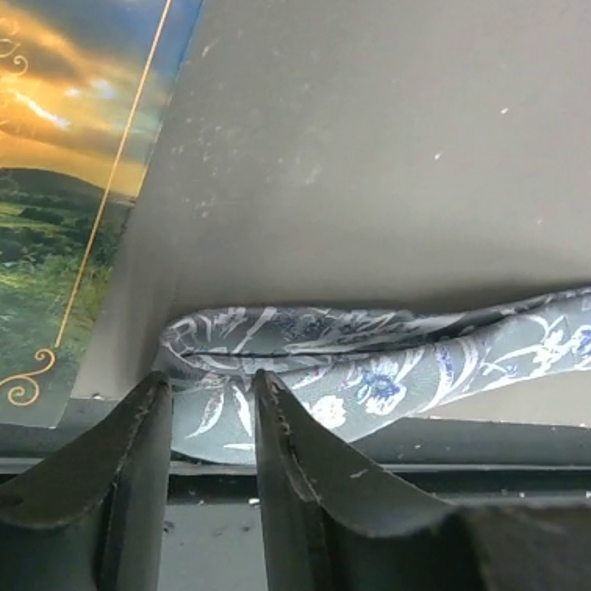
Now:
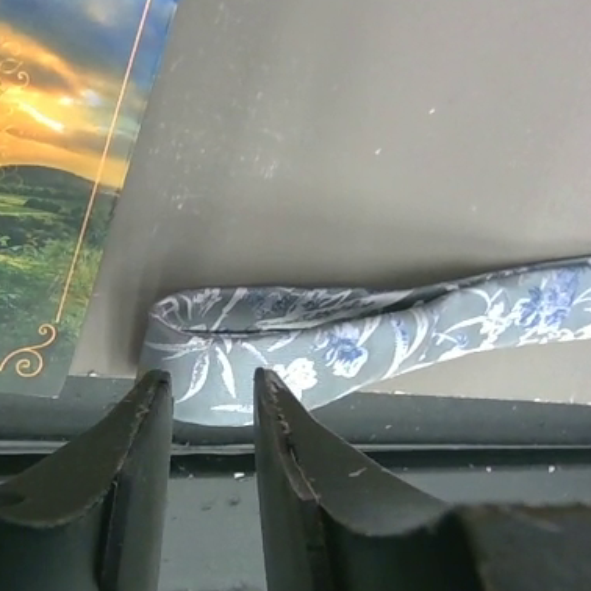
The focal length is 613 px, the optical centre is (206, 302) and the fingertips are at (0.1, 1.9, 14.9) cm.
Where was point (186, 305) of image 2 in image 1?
[205, 327]
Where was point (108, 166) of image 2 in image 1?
[122, 171]
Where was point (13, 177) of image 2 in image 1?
[6, 182]
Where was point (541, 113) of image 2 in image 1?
out of view
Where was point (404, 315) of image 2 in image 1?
[451, 346]
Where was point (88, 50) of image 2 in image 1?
[101, 31]
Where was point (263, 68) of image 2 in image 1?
[313, 55]
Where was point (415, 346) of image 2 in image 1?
[460, 380]
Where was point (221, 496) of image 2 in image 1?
[233, 522]
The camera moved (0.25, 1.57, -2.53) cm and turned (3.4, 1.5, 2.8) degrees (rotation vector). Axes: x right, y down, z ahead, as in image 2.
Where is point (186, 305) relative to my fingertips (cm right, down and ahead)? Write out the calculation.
In image 1: (205, 327)
Lens distortion: small
With the camera's turn undone = (205, 327) rotated by (-3.4, -1.5, -2.8) degrees = (191, 364)
Parallax in y = 364 - 305 = 59 px
Pixels from centre = 364 - 302 = 62 px
Depth = (focal length * move down - pixels from centre * move ahead) / parallax = (613 * 1.57 - 62 * (-2.53)) / 59 = (962.41 - (-156.86)) / 59 = 1119.27 / 59 = 19.0 cm
Right of the camera = (x - centre x) * depth / focal length = (186 - 206) * 19.0 / 613 = -0.6 cm
Down from the camera = (y - centre y) * depth / focal length = (305 - 302) * 19.0 / 613 = 0.1 cm
From the fingertips = (right, down, depth) - fingertips = (-0.6, 0.1, 19.0) - (0.1, 1.9, 14.9) = (-0.7, -1.8, 4.1) cm
Between the fingers? no
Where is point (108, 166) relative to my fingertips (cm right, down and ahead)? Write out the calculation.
In image 1: (122, 171)
Lens distortion: small
With the camera's turn undone = (122, 171) rotated by (-3.4, -1.5, -2.8) degrees = (101, 213)
Parallax in y = 213 - 166 = 47 px
Pixels from centre = 213 - 302 = -89 px
Depth = (focal length * move down - pixels from centre * move ahead) / parallax = (613 * 1.57 - (-89) * (-2.53)) / 47 = (962.41 - 225.17) / 47 = 737.24 / 47 = 15.7 cm
Right of the camera = (x - centre x) * depth / focal length = (108 - 206) * 15.7 / 613 = -2.5 cm
Down from the camera = (y - centre y) * depth / focal length = (166 - 302) * 15.7 / 613 = -3.5 cm
From the fingertips = (right, down, depth) - fingertips = (-2.5, -3.5, 15.7) - (0.1, 1.9, 14.9) = (-2.6, -5.4, 0.8) cm
Between the fingers? no
